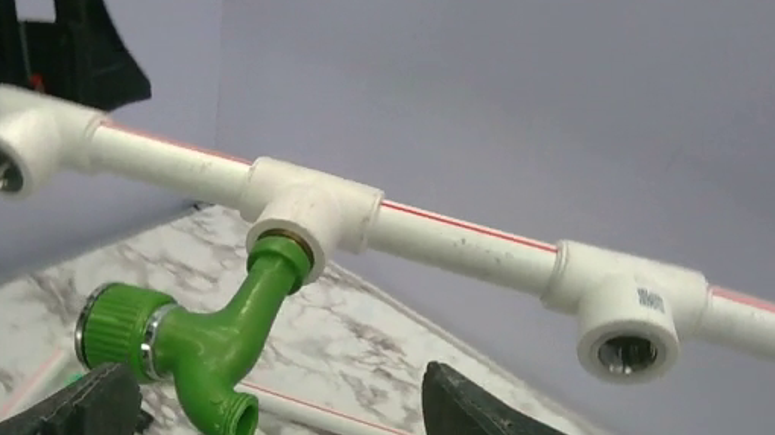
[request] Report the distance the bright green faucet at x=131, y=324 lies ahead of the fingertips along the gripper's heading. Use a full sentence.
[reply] Moving straight along its axis, the tool tip reaches the level of the bright green faucet at x=131, y=324 after 0.05 meters.
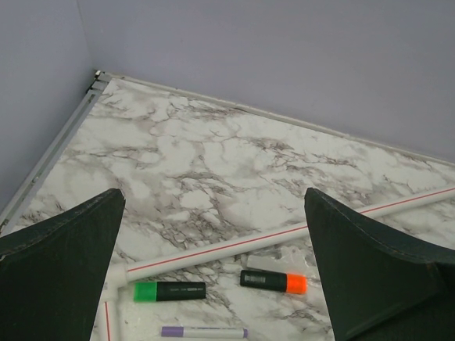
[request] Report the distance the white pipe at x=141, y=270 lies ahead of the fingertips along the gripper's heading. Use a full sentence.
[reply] Moving straight along its axis, the tool tip reaches the level of the white pipe at x=141, y=270 after 0.08 meters.
